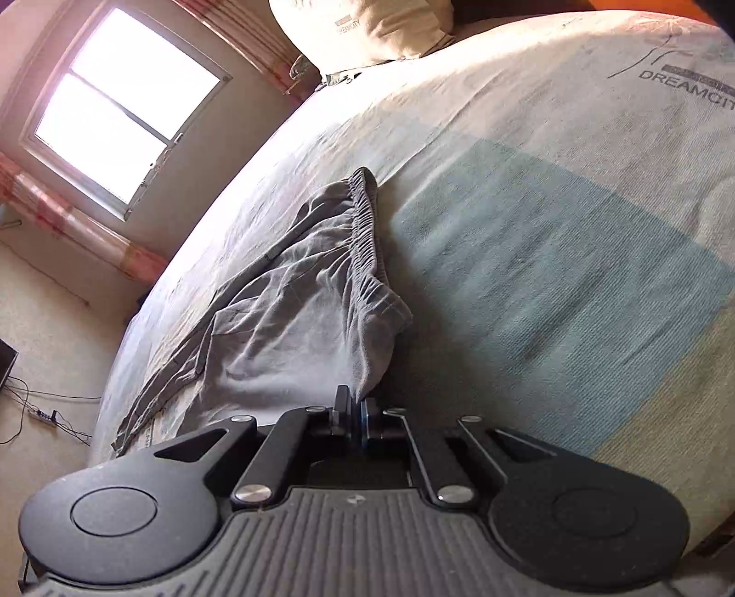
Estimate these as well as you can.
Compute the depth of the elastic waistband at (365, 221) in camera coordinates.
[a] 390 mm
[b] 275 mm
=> [b]
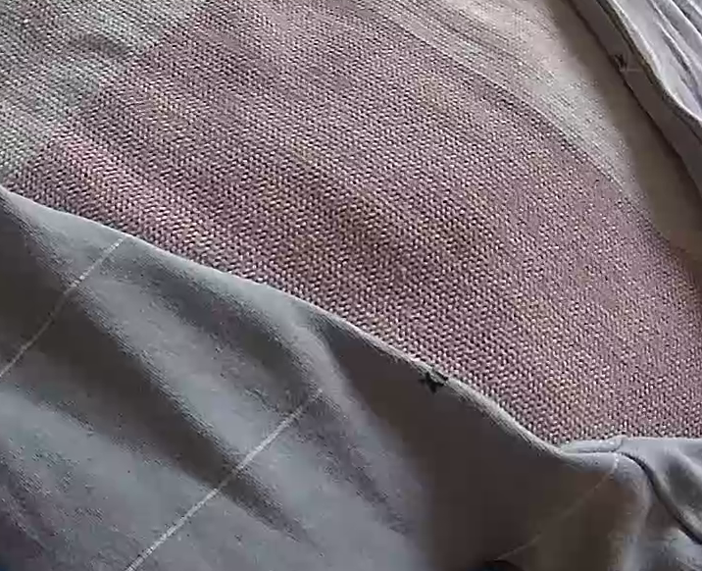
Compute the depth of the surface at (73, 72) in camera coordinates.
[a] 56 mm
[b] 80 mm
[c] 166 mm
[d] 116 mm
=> [c]
